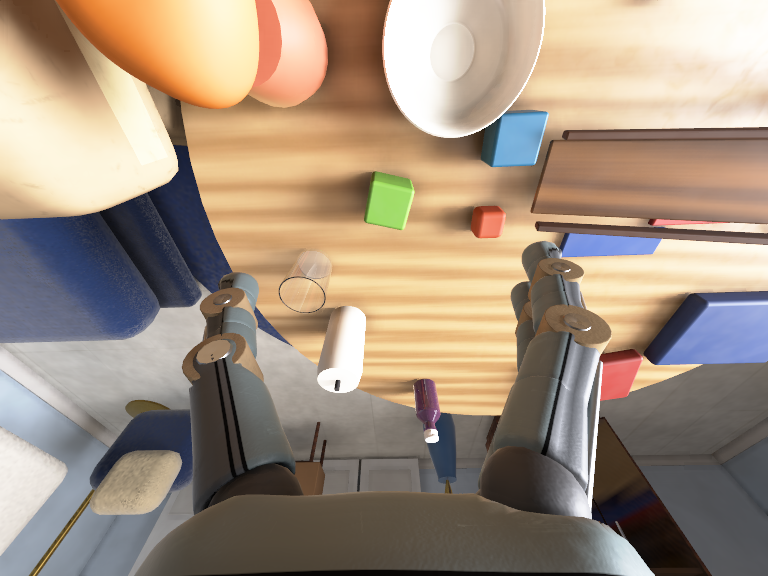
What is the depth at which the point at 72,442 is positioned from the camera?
6.905 feet

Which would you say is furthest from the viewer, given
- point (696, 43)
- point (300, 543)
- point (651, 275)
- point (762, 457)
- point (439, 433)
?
point (762, 457)

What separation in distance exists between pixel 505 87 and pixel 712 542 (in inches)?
149.44

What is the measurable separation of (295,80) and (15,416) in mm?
3026

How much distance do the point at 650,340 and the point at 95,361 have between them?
9.279 feet

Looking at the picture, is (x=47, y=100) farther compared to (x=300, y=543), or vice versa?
(x=47, y=100)

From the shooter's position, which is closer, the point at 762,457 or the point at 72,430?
the point at 72,430

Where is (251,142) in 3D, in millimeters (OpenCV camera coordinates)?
(-172, -189, 349)

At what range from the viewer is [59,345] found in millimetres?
1724

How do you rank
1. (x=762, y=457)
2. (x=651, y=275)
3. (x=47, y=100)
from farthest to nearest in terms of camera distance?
(x=762, y=457) → (x=651, y=275) → (x=47, y=100)

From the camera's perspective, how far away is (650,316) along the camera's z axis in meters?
0.524

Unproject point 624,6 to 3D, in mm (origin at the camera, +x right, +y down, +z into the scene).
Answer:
(246, -288, 275)

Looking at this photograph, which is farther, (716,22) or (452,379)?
(452,379)

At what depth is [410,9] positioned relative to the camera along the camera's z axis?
10.34 inches

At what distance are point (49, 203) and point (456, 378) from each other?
26.17 inches

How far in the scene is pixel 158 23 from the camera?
11.1cm

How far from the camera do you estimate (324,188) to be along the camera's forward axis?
0.383m

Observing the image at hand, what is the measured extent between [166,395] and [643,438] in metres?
4.057

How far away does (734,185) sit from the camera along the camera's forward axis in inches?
11.89

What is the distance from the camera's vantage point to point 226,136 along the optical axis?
34.5 cm

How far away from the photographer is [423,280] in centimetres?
47.5

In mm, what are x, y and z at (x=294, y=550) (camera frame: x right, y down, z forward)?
(-11, 32, 32)

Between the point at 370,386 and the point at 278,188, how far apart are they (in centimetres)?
48.8
